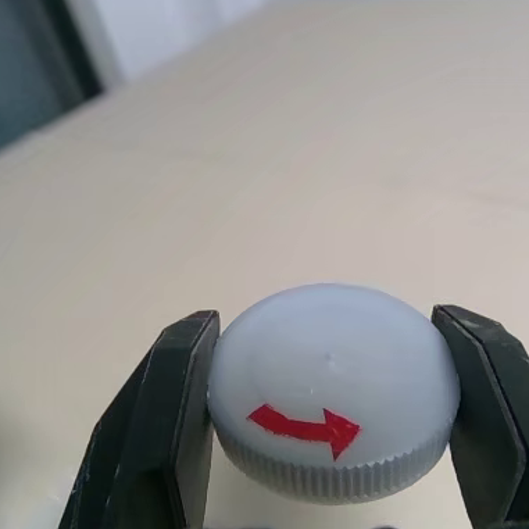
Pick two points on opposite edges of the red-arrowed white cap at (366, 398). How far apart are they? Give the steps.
Real span ~ 4.6 cm
Edges: (210, 379), (455, 409)
Span in the image = sqrt((455 - 210)**2 + (409 - 379)**2) = 247 px
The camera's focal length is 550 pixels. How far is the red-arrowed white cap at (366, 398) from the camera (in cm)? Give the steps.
Depth = focal length * real span / span in the image = 550 * 4.6 / 247 = 10.2 cm
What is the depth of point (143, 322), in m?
0.45
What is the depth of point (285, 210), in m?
0.54
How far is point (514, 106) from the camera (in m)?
0.60
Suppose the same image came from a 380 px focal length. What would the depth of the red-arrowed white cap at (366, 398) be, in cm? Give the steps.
Depth = focal length * real span / span in the image = 380 * 4.6 / 247 = 7.1 cm
